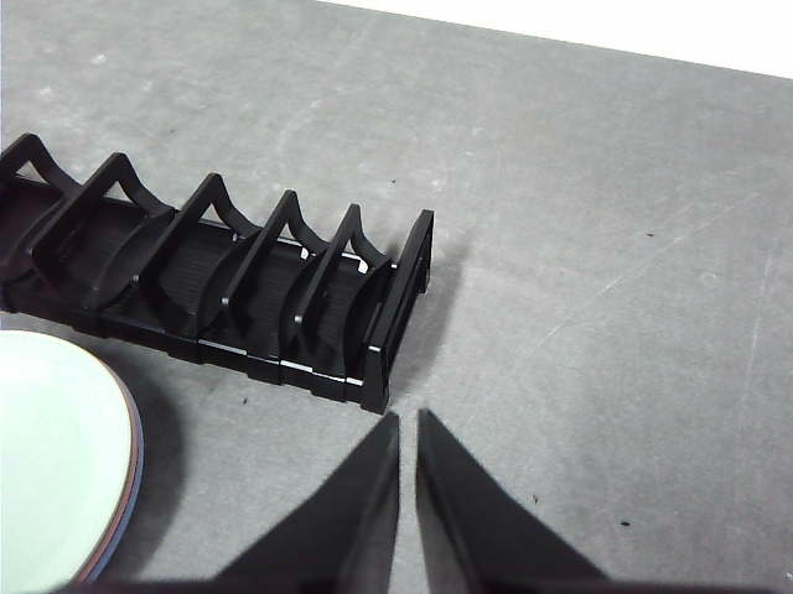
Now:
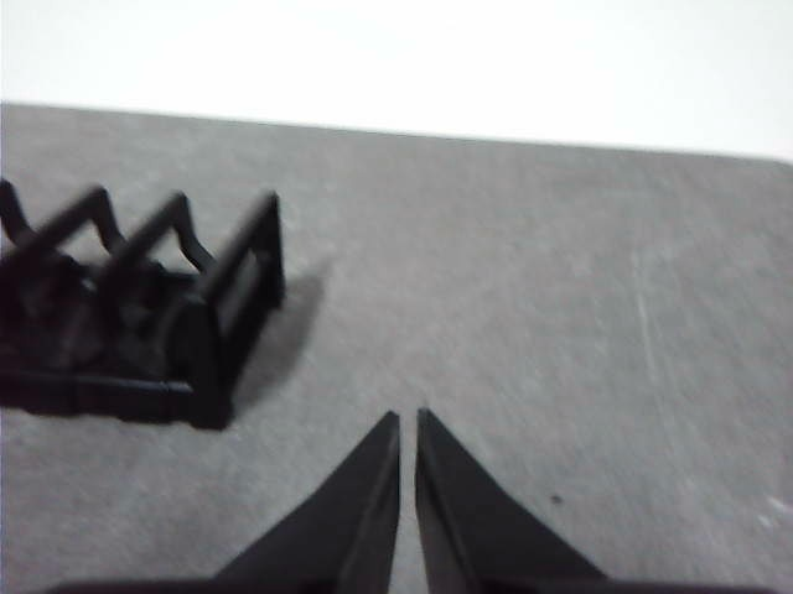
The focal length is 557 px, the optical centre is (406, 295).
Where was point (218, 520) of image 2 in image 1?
hidden
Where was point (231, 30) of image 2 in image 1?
out of view
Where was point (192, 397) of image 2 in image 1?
[362, 388]
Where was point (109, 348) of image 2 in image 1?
[308, 355]
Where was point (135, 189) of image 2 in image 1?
[302, 121]
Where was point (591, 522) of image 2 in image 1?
[648, 547]
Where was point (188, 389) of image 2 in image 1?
[360, 383]
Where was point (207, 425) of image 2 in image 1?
[372, 409]
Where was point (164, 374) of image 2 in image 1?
[344, 374]
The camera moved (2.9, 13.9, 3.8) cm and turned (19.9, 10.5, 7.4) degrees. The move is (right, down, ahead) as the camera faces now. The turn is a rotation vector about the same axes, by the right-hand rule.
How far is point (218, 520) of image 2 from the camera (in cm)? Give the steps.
Same point in image 1: hidden, so can't triangulate
Depth by eye ≈ 23.5 cm
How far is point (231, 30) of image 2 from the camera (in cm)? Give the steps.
Same point in image 1: out of view, so can't triangulate
Depth by eye ≈ 65.1 cm
